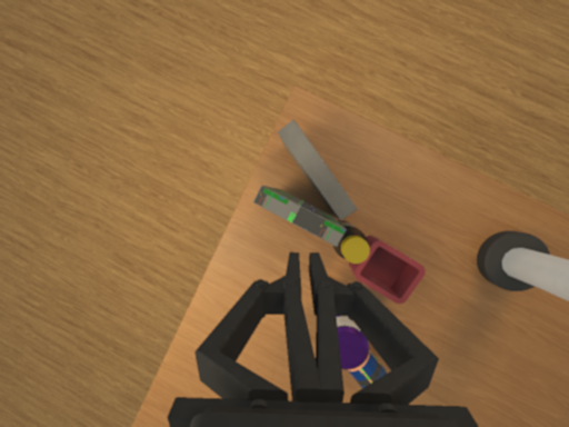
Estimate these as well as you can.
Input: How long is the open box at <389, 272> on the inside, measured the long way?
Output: Approximately 2.7 inches
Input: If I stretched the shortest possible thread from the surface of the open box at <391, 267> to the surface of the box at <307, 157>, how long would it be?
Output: Approximately 2.3 inches
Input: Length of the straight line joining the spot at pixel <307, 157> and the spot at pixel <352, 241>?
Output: Approximately 4.7 inches
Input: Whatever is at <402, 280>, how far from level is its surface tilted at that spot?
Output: Approximately 88°
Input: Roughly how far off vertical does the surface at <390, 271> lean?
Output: Approximately 90°
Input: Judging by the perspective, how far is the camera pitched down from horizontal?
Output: Approximately 82°
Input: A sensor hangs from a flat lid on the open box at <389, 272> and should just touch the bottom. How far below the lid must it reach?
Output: Approximately 1.6 inches
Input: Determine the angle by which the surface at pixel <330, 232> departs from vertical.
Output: Approximately 90°
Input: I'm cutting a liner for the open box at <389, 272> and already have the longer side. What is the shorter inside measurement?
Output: Approximately 2.0 inches
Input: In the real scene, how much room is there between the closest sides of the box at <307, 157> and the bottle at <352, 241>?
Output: Approximately 0.4 inches
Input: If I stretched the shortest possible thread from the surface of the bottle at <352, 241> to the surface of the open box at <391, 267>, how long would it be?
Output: Approximately 0.6 inches
